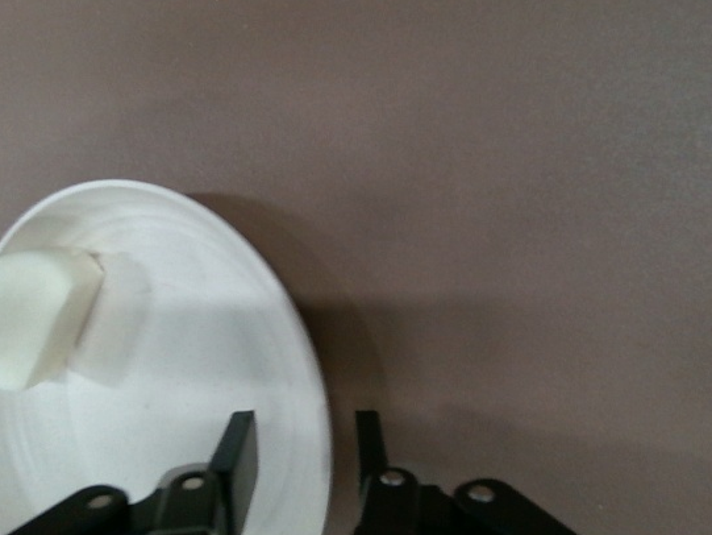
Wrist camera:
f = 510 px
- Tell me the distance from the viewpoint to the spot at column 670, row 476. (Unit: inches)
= 6.4
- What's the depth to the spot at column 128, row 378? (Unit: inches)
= 8.0
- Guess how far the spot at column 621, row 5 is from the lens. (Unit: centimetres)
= 15.8
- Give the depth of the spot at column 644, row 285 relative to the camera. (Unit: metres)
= 0.161
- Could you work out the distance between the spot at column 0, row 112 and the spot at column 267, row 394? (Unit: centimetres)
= 20.1
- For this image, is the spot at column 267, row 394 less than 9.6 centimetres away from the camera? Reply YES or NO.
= NO
